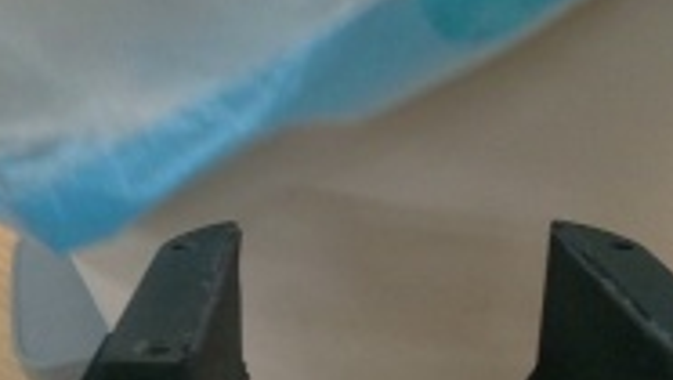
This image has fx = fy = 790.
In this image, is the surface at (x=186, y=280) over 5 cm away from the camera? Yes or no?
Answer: yes
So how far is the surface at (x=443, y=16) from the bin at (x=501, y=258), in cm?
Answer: about 6.9 cm
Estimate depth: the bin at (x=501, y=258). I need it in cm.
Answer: about 17.1 cm
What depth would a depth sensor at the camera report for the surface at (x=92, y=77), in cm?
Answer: about 11.7 cm
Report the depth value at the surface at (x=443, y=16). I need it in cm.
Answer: about 11.9 cm
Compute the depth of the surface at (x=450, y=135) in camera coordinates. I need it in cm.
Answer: about 14.4 cm
